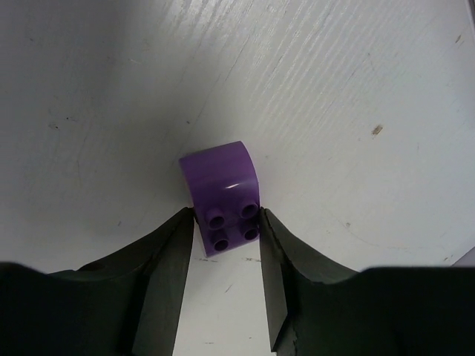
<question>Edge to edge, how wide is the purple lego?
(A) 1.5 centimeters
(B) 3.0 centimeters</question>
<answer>B</answer>
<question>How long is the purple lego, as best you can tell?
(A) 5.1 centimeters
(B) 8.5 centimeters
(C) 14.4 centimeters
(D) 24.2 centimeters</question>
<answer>A</answer>
